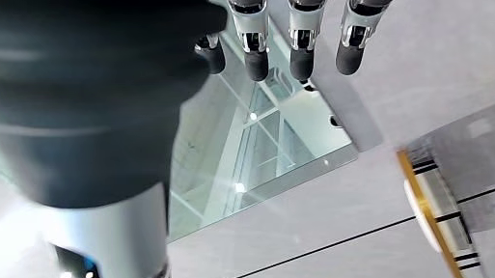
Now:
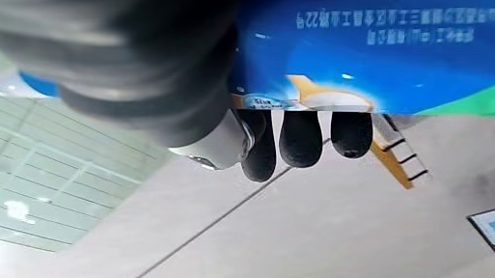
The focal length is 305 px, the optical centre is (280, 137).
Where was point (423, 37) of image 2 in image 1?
out of view
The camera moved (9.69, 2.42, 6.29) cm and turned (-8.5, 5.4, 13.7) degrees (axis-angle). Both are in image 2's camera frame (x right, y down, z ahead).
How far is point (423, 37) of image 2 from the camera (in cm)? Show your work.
Match in image 1: out of view, so can't triangulate
Depth by eye ~ 7.0 cm
